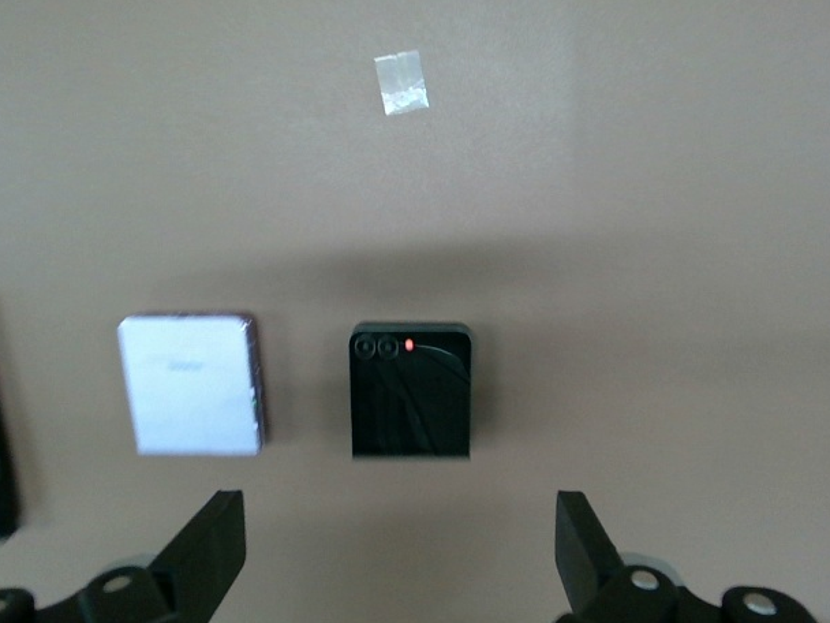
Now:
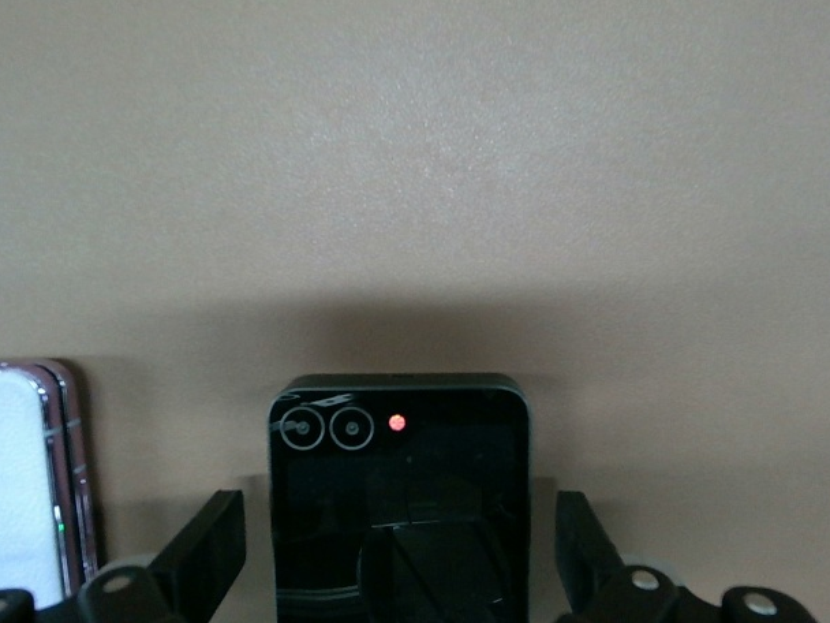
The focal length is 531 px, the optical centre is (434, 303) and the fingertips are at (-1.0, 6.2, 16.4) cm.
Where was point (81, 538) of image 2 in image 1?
[259, 407]
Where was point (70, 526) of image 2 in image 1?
[256, 398]
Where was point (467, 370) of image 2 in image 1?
[443, 319]
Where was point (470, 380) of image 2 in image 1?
[443, 326]
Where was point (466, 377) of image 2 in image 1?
[441, 325]
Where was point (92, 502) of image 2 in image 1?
[261, 387]
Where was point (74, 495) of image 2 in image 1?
[256, 382]
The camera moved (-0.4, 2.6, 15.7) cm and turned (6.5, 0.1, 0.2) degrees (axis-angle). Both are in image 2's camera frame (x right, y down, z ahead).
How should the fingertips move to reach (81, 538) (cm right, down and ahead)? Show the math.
In image 1: (259, 407)
Lens distortion: small
Without the rotation = (259, 407) rotated by (-6.5, -0.1, -0.2) degrees = (253, 472)
Disparity in x = 253 - 81 = 172 px
Pixels from centre = 253 - 434 = -181 px
Depth = (focal length × move right - pixels from centre × move ahead) / disparity = (531 × (-0.4) - (-181) × 15.7) / 172 = (-212.4 - (-2841.7)) / 172 = 2629.3 / 172 = 15.3 cm
Right of the camera ≈ -10.3 cm
Down from the camera ≈ 6.9 cm
Offset = (right, down, depth) - fingertips = (-10.3, 6.9, 15.3) - (-1.0, 6.2, 16.4) = (-9.3, 0.7, -1.1) cm
If I closed now, would that point be between the fingertips? no
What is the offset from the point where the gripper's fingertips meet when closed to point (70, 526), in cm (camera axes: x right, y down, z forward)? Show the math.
In image 1: (256, 398)
Lens distortion: small
Without the rotation = (256, 398) rotated by (-6.5, -0.1, -0.2) degrees = (251, 462)
Disparity in x = 251 - 70 = 181 px
Pixels from centre = 251 - 434 = -183 px
Depth = (focal length × move right - pixels from centre × move ahead) / disparity = (531 × (-0.4) - (-183) × 15.7) / 181 = (-212.4 - (-2873.1)) / 181 = 2660.7 / 181 = 14.7 cm
Right of the camera = (x - centre x) × depth / focal length = (70 - 434) × 14.7 / 531 = -10.1 cm
Down from the camera = (y - centre y) × depth / focal length = (526 - 303) × 14.7 / 531 = 6.2 cm
Offset = (right, down, depth) - fingertips = (-10.1, 6.2, 14.7) - (-1.0, 6.2, 16.4) = (-9.1, 0.0, -1.7) cm
If I closed now, would that point be between the fingertips? no
